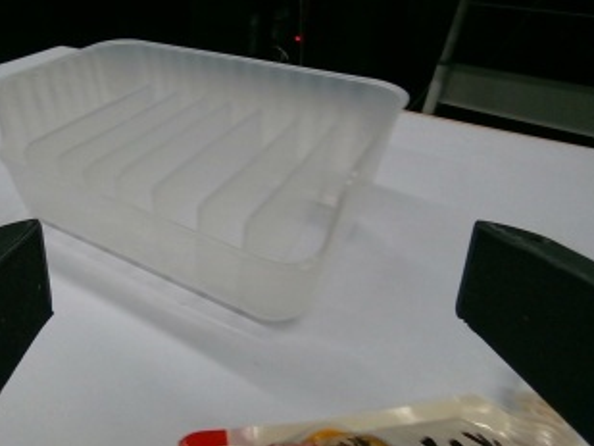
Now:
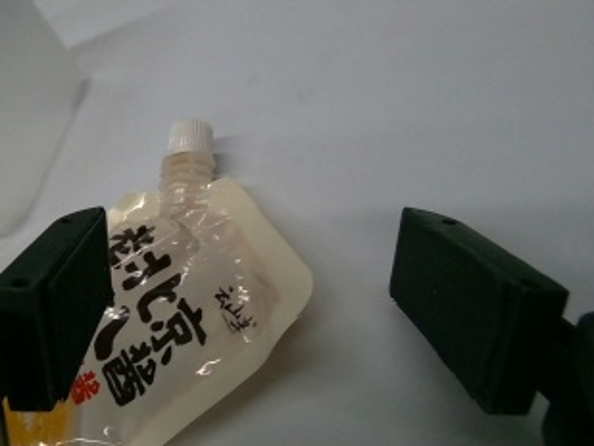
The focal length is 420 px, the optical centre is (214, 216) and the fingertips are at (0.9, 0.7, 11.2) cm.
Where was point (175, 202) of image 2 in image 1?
[541, 443]
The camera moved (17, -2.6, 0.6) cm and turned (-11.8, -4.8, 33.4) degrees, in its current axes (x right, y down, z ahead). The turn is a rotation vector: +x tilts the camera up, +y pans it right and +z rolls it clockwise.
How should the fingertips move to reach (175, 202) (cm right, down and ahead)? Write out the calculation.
Match in image 1: (541, 443)
Lens distortion: small
Without the rotation = (541, 443) rotated by (11.8, 4.8, -33.4) degrees = (637, 131)
Shift in x = 637 - 175 = 462 px
Pixels from centre = 637 - 214 = 423 px
Depth = (focal length * move right - pixels from centre * move ahead) / shift = (420 * 17 - 423 * 0.6) / 462 = (7140 - 253.8) / 462 = 6886.2 / 462 = 14.9 cm
Right of the camera = (x - centre x) * depth / focal length = (175 - 214) * 14.9 / 420 = -1.4 cm
Down from the camera = (y - centre y) * depth / focal length = (202 - 216) * 14.9 / 420 = -0.5 cm
From the fingertips = (right, down, depth) - fingertips = (-1.4, -0.5, 14.9) - (0.9, 0.7, 11.2) = (-2.3, -1.2, 3.7) cm
Would the fingertips close on that exact spot? no
